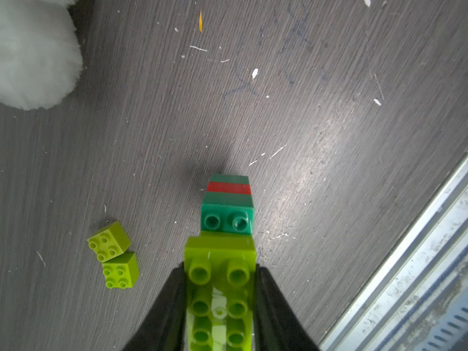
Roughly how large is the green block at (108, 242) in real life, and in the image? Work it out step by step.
True size ~ 3.3 cm
Endpoints: (101, 229), (117, 256)
Size in the image = sqrt((117 - 101)**2 + (256 - 229)**2) = 31 px
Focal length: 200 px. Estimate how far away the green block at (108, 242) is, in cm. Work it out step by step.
Depth = focal length * true size / size in the image = 200 * 3.3 / 31 = 21.3 cm
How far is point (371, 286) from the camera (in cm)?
22.9
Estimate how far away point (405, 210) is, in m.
0.20
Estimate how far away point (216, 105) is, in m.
0.19
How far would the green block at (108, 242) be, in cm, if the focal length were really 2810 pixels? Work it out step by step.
Depth = focal length * true size / size in the image = 2810 * 3.3 / 31 = 299.1 cm
